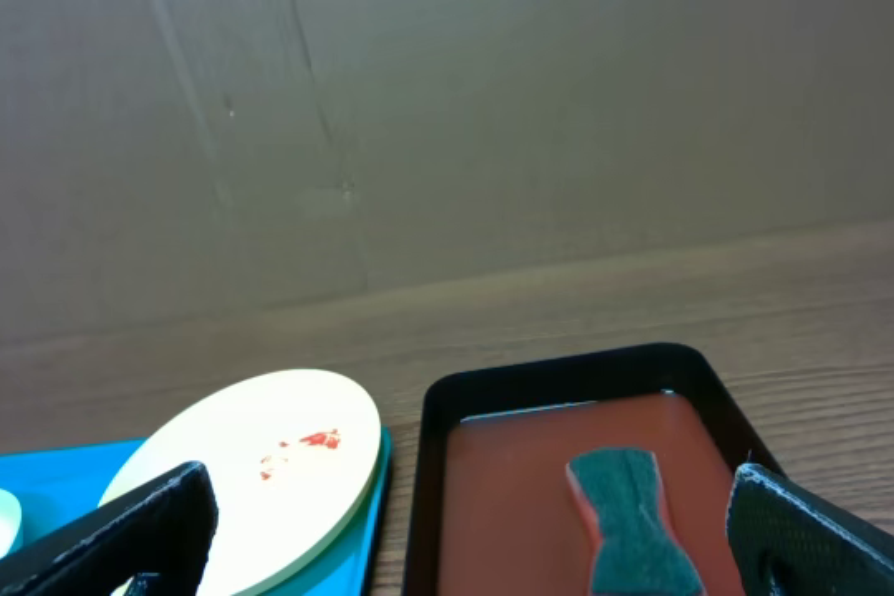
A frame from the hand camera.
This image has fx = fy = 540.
Q: Align with the sponge at (631, 514): left or right? Use a full sentence.
A: To grasp the sponge at (631, 514), the jaws have to slide right.
Q: Please tell me if, in the camera image, the end effector must shift up or down to be aimed at the sponge at (631, 514). Use a full sentence.
A: In image space, the end effector points at the sponge at (631, 514) after moving down.
Q: Along the direction of approach, how far does the sponge at (631, 514) lie ahead of the tips? Use a full sentence.
A: Along where the gripper points, the separation between its tips and the sponge at (631, 514) is 12.6 centimetres.
